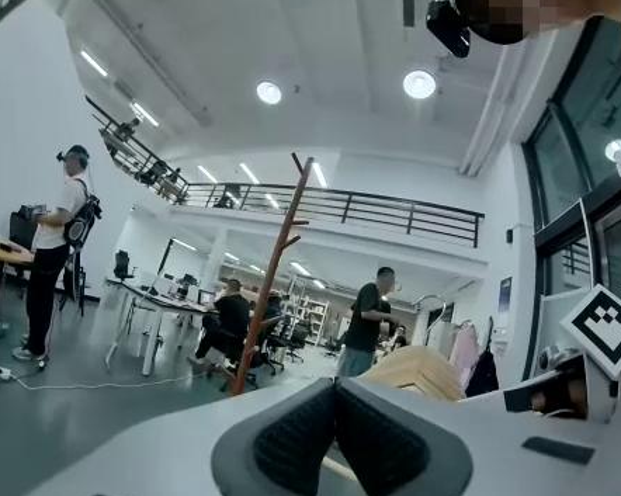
Q1. Looking at this photo, what's the depth of the coat stand located at <273, 266>?
A1. I'd say 77 cm.

Q2. The surface at <312, 103> and the surface at <509, 350>: which of them is farther from the lens?
A2. The surface at <312, 103> sits farther back.

Q3. How much distance separates the camera from the surface at <195, 314>?
A3. The surface at <195, 314> sits about 237 cm away.

Q4. Can you tell me which is farther away, the surface at <526, 224> or the surface at <517, 319>?
A4. My answer is the surface at <526, 224>.

Q5. what is the distance from camera to the surface at <266, 83> minus the distance to the surface at <509, 314>
A5. Estimated 203 cm.

Q6. How far do you reckon the surface at <195, 314> is from the coat stand located at <273, 266>?
A6. roughly 215 cm

Q7. I need the actual distance from the surface at <517, 319> to the surface at <509, 350>, not the on-screen one.
A7. Best guess: 40 cm.

